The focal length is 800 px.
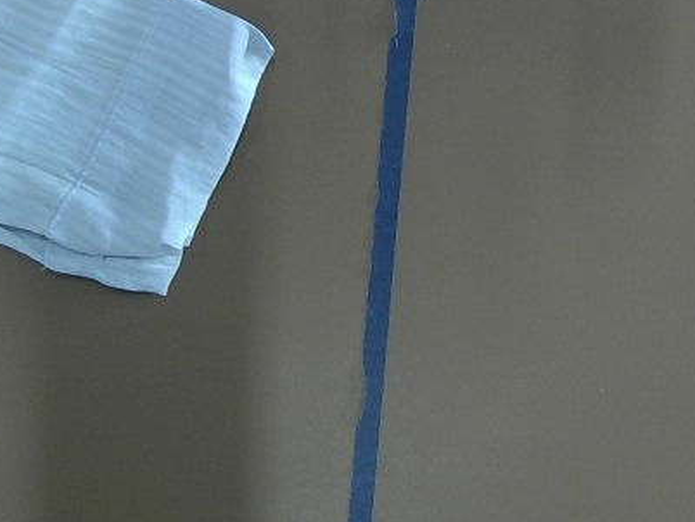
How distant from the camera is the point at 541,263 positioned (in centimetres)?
32.8

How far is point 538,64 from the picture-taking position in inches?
12.46

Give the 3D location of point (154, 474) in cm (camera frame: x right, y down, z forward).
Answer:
(-7.9, 8.8, 34.7)

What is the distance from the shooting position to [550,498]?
1.118 ft

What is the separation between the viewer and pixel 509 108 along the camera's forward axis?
1.048ft

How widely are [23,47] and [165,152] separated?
0.227ft

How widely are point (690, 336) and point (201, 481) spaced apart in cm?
21.4

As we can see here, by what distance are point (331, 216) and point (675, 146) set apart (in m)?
0.145

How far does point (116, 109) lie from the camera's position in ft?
1.066

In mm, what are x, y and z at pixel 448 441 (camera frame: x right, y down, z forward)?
(43, 76, 340)

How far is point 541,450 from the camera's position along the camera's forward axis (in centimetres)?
33.8

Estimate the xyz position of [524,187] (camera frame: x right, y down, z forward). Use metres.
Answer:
(0.073, -0.030, 0.324)

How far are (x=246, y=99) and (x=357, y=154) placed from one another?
4.9cm

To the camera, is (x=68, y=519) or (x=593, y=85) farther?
(x=68, y=519)

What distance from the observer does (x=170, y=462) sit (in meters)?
0.346

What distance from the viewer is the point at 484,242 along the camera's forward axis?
1.075ft

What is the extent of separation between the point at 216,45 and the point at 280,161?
5.2cm

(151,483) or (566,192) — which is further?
(151,483)

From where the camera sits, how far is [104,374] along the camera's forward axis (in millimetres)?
343

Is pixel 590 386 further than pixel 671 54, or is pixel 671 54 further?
pixel 590 386

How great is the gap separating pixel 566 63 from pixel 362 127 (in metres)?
0.087
